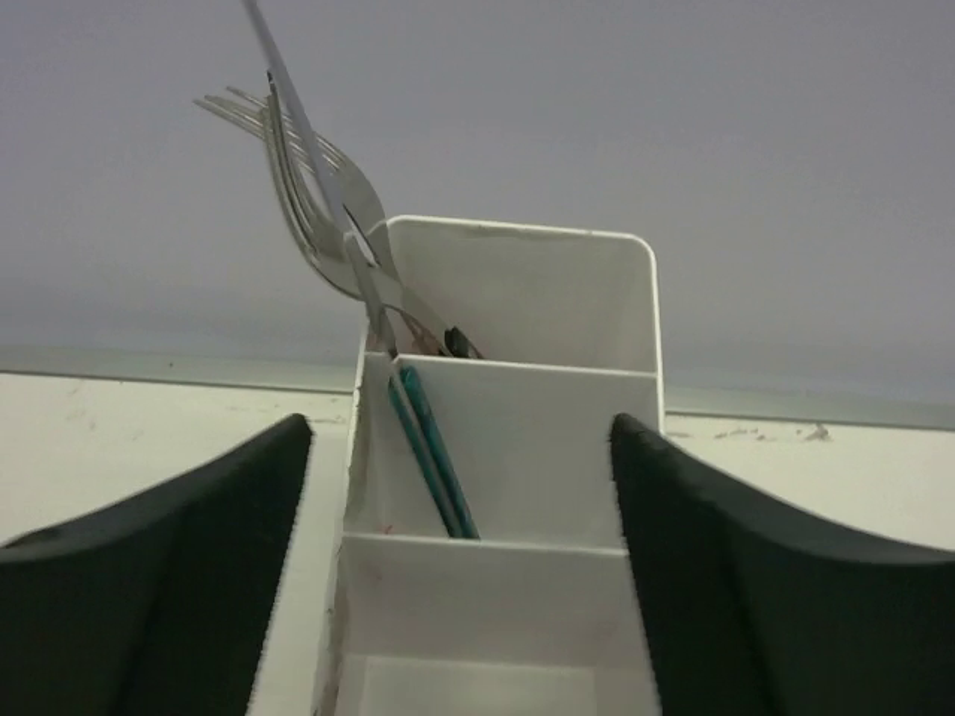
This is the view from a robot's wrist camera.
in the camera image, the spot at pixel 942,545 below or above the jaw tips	below
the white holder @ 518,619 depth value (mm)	189
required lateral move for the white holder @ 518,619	right
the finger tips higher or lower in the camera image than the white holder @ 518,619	higher
